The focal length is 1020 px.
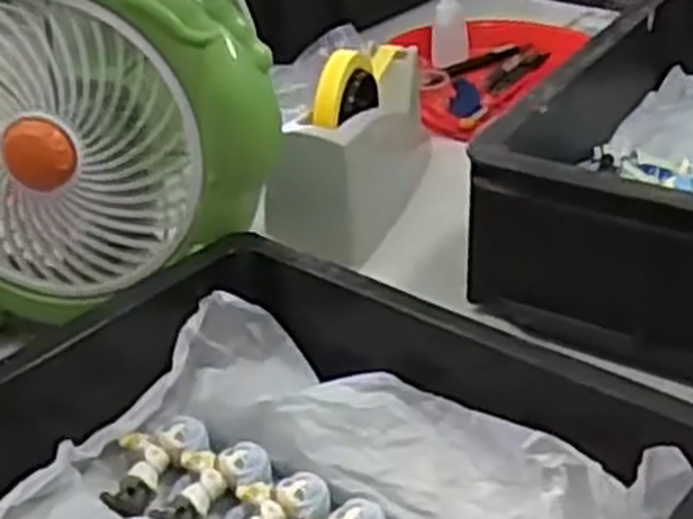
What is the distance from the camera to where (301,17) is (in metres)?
1.028

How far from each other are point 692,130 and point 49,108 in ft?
1.688

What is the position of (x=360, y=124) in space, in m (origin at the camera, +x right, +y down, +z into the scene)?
(0.010, -0.095, 0.716)

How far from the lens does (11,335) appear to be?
689 millimetres

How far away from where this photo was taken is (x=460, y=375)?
56.4 cm

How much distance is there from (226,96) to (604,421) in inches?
10.57

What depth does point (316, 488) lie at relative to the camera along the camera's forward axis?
49.1 cm

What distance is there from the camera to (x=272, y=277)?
58.1cm

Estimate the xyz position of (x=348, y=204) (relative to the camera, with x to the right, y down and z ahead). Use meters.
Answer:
(0.001, -0.038, 0.691)

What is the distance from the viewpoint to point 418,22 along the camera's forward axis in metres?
1.017

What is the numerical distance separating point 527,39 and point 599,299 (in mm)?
531

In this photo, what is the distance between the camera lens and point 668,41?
875 mm

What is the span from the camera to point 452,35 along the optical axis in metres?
1.030

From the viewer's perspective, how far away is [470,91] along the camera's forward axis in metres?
0.935

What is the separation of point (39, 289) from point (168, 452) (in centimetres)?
15.7

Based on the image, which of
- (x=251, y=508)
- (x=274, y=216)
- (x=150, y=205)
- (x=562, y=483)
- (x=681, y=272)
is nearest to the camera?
(x=562, y=483)

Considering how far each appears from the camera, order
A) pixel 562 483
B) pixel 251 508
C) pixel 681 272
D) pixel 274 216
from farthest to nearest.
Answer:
pixel 274 216 > pixel 681 272 > pixel 251 508 > pixel 562 483

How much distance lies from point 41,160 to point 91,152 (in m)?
0.027

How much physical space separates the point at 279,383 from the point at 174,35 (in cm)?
19.4

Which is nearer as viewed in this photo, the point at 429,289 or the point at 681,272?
the point at 681,272

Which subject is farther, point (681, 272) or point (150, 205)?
point (150, 205)

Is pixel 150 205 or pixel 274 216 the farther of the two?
pixel 274 216

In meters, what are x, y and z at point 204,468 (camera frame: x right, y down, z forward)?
(-0.070, 0.104, 0.508)
